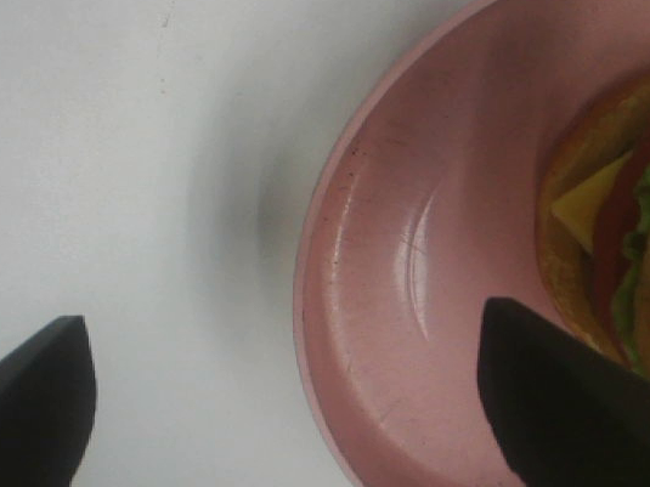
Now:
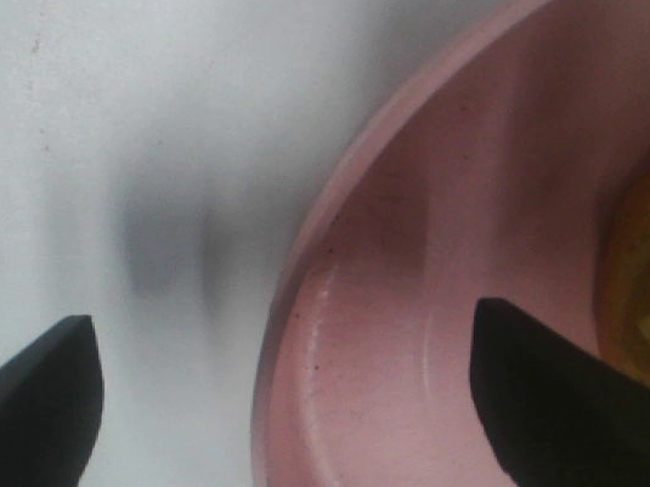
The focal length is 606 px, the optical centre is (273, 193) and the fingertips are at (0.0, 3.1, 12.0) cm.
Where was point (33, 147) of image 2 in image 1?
[155, 91]
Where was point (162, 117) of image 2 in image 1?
[242, 77]
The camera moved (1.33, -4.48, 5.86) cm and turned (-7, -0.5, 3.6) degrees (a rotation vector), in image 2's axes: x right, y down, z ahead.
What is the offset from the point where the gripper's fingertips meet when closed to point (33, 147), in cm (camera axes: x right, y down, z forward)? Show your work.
In image 1: (155, 91)
Lens distortion: small
Corrected for the turn = (155, 91) rotated by (7, 0.5, -3.6) degrees = (149, 21)
Parallax in y = 21 - 147 = -126 px
Pixels from centre = 21 - 193 = -172 px
Depth = (focal length * move down - pixels from centre * move ahead) / parallax = (606 * (-4.48) - (-172) * 5.86) / (-126) = (-2714.88 - (-1007.92)) / (-126) = -1706.96 / (-126) = 13.5 cm
Right of the camera = (x - centre x) * depth / focal length = (33 - 273) * 13.5 / 606 = -5.3 cm
Down from the camera = (y - centre y) * depth / focal length = (147 - 193) * 13.5 / 606 = -1.0 cm
From the fingertips = (right, down, depth) - fingertips = (-5.3, -1.0, 13.5) - (0.0, 3.1, 12.0) = (-5.3, -4.1, 1.5) cm
Is that point where the fingertips would close? no
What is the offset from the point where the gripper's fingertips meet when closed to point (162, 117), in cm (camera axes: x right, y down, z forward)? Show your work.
In image 1: (242, 77)
Lens distortion: small
Corrected for the turn = (242, 77) rotated by (7, 0.5, -3.6) degrees = (237, 0)
Parallax in y = 0 - 117 = -117 px
Pixels from centre = 0 - 193 = -193 px
Depth = (focal length * move down - pixels from centre * move ahead) / parallax = (606 * (-4.48) - (-193) * 5.86) / (-117) = (-2714.88 - (-1130.98)) / (-117) = -1583.9 / (-117) = 13.5 cm
Right of the camera = (x - centre x) * depth / focal length = (162 - 273) * 13.5 / 606 = -2.5 cm
Down from the camera = (y - centre y) * depth / focal length = (117 - 193) * 13.5 / 606 = -1.7 cm
From the fingertips = (right, down, depth) - fingertips = (-2.5, -1.7, 13.5) - (0.0, 3.1, 12.0) = (-2.5, -4.8, 1.5) cm
Is that point where the fingertips would close? no
